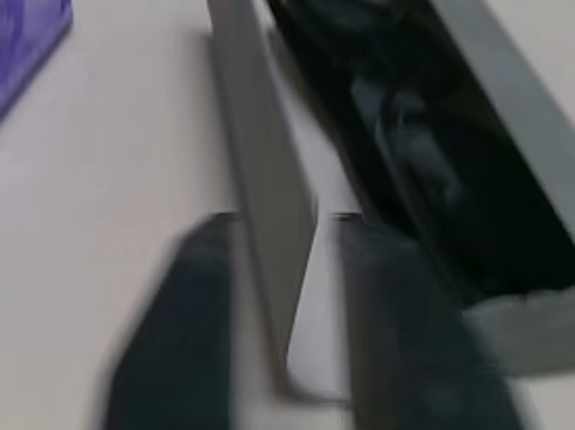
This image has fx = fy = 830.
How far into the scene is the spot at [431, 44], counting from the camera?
Roughly 233 millimeters.
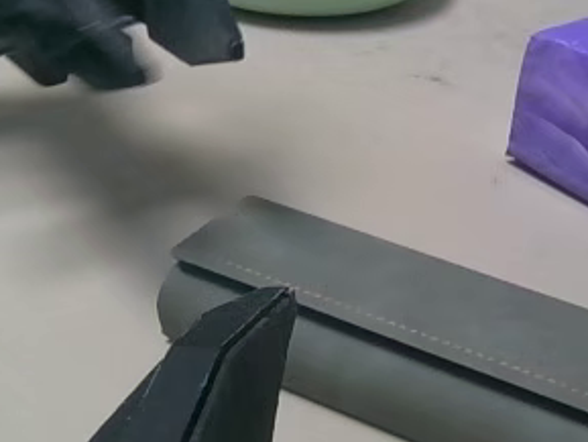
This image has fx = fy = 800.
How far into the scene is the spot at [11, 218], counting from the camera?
Roughly 325 millimeters.
